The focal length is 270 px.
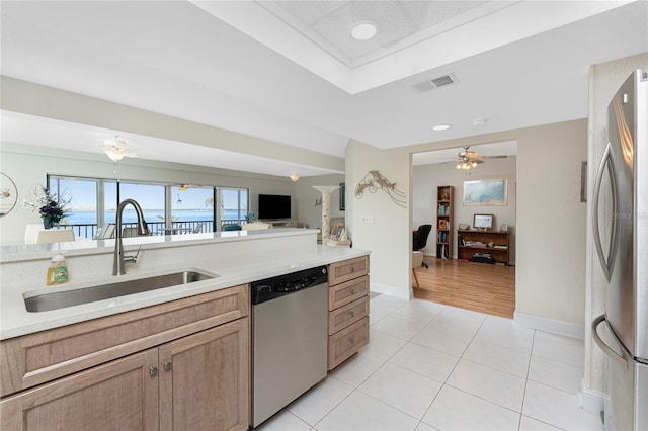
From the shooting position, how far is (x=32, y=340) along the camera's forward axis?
2.81 feet

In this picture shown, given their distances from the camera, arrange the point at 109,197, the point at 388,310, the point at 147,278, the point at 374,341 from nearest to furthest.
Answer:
1. the point at 147,278
2. the point at 374,341
3. the point at 388,310
4. the point at 109,197

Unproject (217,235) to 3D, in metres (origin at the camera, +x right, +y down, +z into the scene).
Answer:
(-0.88, 0.16, 2.21)

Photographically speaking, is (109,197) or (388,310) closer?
(388,310)

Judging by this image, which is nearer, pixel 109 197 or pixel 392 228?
pixel 392 228

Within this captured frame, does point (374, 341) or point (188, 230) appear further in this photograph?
point (188, 230)

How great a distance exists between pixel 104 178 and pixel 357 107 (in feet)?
20.7

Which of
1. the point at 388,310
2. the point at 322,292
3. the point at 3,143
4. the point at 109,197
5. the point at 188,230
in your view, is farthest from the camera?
the point at 188,230

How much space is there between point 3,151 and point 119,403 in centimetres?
624

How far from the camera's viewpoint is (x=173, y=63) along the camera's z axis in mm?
1569

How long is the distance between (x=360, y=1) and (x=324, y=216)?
4.71 metres

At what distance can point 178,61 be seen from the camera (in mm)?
1547

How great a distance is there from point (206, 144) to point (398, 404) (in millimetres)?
4063

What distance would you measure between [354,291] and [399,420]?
86cm

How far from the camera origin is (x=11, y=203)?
462 centimetres

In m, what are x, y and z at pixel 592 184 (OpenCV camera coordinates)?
(1.67, -0.19, 1.66)

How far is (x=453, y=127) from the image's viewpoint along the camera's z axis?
2861 millimetres

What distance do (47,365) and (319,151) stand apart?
18.7 feet

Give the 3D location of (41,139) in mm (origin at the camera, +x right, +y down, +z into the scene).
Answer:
(-4466, -1206, 4215)

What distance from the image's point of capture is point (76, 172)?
545 cm

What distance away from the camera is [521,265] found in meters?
2.97

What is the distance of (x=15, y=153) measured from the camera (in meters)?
4.76

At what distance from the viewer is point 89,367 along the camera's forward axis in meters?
0.96
